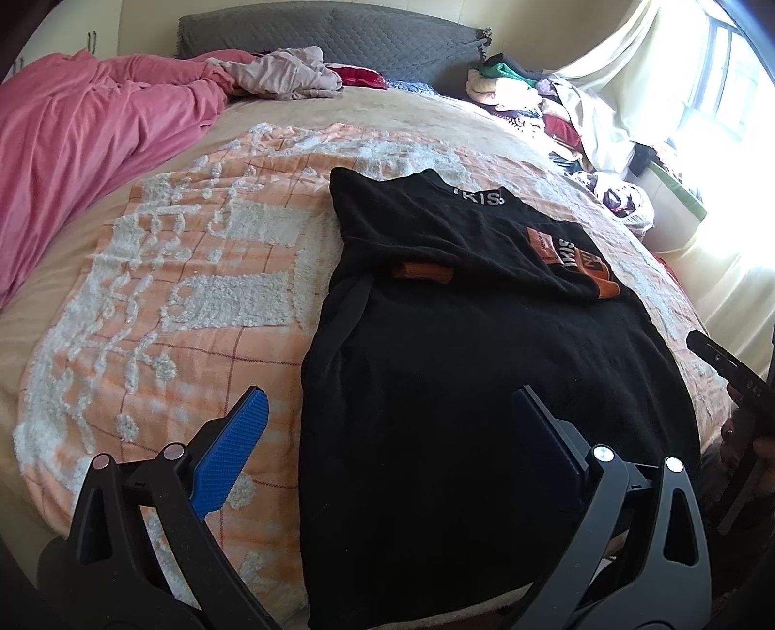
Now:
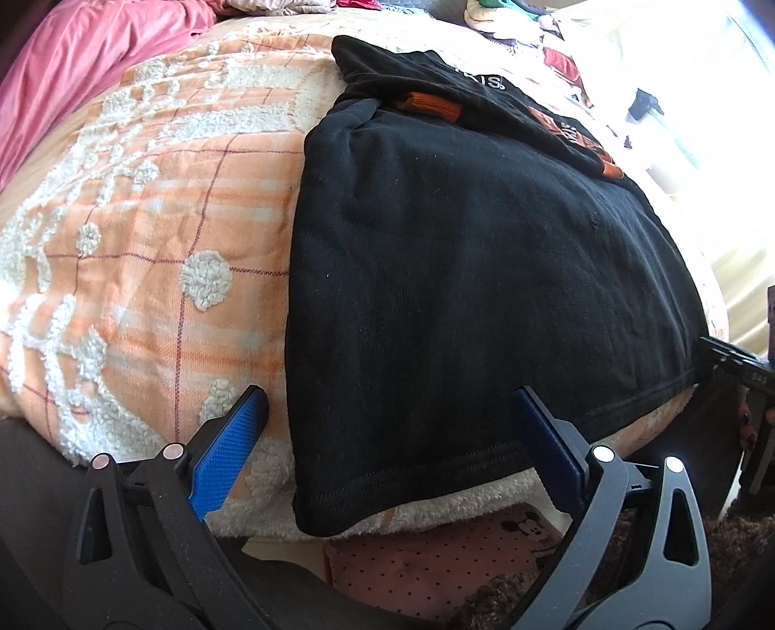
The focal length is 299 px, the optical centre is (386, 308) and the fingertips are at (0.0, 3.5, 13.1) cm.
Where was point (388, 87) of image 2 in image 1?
[382, 258]
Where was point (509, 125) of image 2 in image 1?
[501, 279]
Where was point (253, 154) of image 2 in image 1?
[257, 364]
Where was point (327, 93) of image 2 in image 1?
[325, 254]
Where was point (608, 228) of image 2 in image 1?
[586, 392]
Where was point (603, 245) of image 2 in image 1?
[578, 414]
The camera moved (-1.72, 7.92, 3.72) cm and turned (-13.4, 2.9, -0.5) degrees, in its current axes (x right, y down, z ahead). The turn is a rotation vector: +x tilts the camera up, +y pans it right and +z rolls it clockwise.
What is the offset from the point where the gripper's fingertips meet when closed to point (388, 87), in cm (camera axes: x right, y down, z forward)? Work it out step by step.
Same point in image 1: (382, 258)
Lens distortion: too large to triangulate
Estimated depth ≈ 18.5 cm
Right of the camera ≈ 0.1 cm
Down from the camera ≈ -17.1 cm
Offset = (right, down, depth) − fingertips = (0.1, -17.1, 18.5) − (0.0, 3.5, 13.1) = (0.1, -20.6, 5.4) cm
If I closed now, would that point be between the fingertips? no
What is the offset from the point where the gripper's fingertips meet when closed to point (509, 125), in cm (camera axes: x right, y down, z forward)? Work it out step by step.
Same point in image 1: (501, 279)
Lens distortion: too large to triangulate
Estimated depth ≈ 21.2 cm
Right of the camera ≈ 10.8 cm
Down from the camera ≈ -16.2 cm
Offset = (right, down, depth) − fingertips = (10.8, -16.2, 21.2) − (0.0, 3.5, 13.1) = (10.8, -19.7, 8.1) cm
If I closed now, would that point be between the fingertips? no
